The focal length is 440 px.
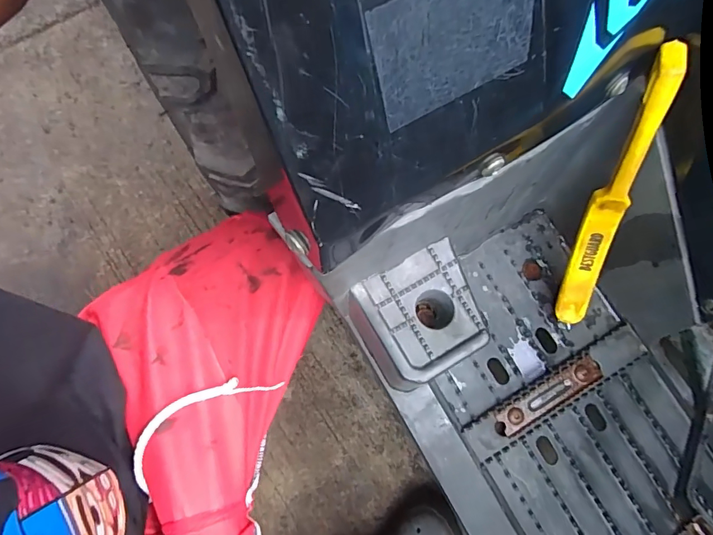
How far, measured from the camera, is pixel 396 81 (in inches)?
7.70

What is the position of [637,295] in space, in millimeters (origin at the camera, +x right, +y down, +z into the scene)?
(280, 28, 441)

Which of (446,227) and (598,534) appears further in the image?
(598,534)

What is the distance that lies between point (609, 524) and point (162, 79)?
573 mm

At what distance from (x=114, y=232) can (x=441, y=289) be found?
61.1 centimetres

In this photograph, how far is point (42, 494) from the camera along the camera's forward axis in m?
0.215

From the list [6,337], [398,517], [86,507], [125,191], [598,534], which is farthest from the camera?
[125,191]

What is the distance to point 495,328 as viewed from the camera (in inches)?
18.25

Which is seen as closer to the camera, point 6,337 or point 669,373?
point 6,337

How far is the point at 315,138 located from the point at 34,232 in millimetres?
760

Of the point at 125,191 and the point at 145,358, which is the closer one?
the point at 145,358

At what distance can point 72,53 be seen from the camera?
0.808m

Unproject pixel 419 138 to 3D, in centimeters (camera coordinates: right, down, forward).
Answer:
(3.1, -6.4, 22.2)

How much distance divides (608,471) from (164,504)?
41.0cm

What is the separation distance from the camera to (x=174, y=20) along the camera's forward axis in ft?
1.117

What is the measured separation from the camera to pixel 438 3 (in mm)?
182

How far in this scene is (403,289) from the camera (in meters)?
0.376

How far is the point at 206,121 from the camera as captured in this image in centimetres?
39.7

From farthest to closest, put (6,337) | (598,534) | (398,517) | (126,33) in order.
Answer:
(398,517), (598,534), (126,33), (6,337)

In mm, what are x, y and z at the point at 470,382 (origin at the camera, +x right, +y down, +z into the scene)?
(116, 117, 449)

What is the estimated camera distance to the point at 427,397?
42.4 centimetres

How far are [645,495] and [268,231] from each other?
45.3 cm

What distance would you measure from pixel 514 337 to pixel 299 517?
45.0 centimetres
